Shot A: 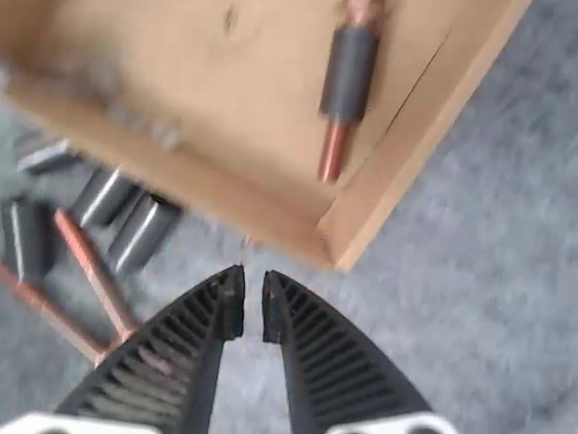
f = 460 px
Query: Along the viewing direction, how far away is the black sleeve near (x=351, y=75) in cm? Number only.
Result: 18.6
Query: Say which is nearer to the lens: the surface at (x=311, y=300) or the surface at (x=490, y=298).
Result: surface at (x=311, y=300)
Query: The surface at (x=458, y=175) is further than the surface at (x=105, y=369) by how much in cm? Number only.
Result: 12.2
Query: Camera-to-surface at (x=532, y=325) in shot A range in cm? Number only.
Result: 23.1
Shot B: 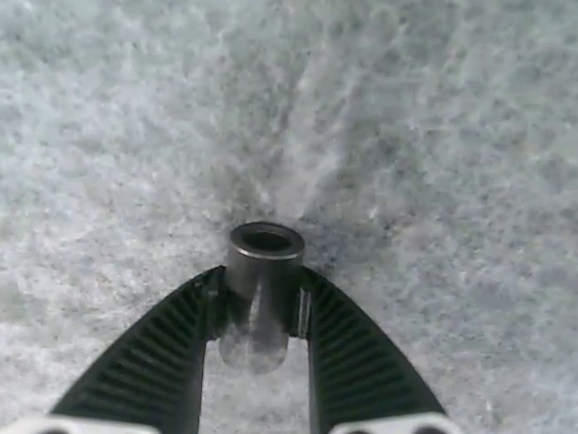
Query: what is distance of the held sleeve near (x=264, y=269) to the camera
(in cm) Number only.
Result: 10.6
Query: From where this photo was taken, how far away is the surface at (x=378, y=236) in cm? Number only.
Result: 12.5
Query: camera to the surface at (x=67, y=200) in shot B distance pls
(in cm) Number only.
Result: 12.3
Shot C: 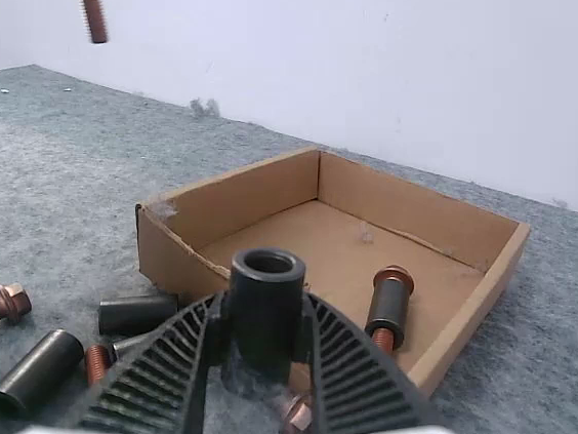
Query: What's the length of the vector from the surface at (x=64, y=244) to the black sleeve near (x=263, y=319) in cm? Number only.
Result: 26.8
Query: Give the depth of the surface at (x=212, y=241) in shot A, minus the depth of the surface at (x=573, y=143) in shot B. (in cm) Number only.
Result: 10.9
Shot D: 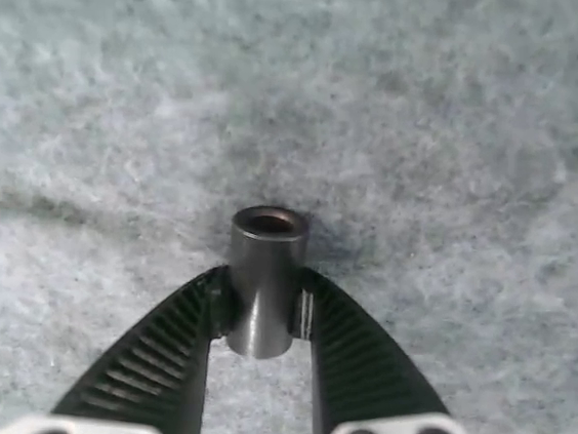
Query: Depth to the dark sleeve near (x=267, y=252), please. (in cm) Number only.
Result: 10.4
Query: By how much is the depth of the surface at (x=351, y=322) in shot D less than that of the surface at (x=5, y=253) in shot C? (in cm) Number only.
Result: 21.3
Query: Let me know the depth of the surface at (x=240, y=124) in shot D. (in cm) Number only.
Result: 10.7
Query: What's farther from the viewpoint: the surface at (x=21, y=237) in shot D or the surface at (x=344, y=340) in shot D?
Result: surface at (x=21, y=237) in shot D
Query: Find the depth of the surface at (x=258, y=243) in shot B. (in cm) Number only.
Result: 11.3
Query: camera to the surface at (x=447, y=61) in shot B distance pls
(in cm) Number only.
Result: 10.4
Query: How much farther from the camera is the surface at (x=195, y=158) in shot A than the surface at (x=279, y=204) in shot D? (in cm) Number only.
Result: 8.9
